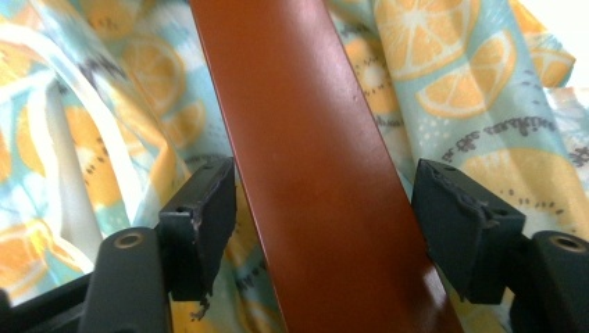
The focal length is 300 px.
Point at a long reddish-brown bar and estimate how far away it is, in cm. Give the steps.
Pixel: (356, 280)
Edge pixels: (247, 198), (382, 142)
Apparent size = √((382 − 247)² + (198 − 142)²) = 146 px
Real size ≈ 4.2 cm
Distance from the camera = focal length × real size / apparent size = 300 × 4.2 / 146 = 8.6 cm
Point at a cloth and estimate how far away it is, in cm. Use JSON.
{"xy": [113, 128], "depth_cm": 12.6}
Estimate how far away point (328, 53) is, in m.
0.092
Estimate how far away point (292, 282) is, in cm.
7.9
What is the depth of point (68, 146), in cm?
12.9
